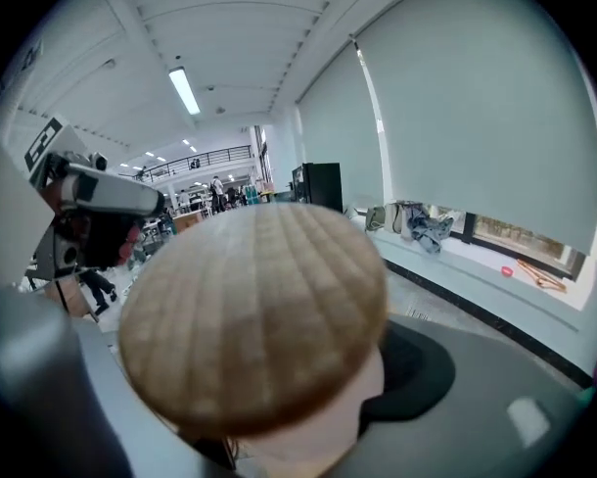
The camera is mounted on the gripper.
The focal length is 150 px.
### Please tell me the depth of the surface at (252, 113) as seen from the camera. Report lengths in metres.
Roughly 2.93 m from the viewpoint.

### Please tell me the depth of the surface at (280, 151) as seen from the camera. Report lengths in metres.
Roughly 3.45 m from the viewpoint.

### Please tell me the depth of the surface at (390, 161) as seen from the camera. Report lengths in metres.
Roughly 1.24 m from the viewpoint.

